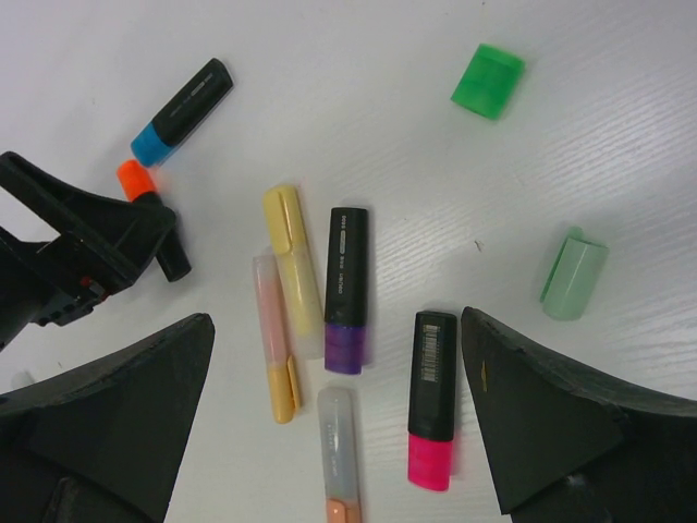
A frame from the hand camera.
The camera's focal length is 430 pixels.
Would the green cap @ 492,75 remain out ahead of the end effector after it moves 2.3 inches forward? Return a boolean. true
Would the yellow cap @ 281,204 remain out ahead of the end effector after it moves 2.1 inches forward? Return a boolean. true
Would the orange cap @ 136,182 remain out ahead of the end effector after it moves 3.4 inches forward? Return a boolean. true
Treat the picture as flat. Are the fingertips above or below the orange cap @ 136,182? below
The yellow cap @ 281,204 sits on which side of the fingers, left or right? left
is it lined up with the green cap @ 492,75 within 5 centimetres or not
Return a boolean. false
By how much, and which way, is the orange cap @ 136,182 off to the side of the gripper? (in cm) left by 16.8 centimetres
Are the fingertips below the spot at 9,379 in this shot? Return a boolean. false
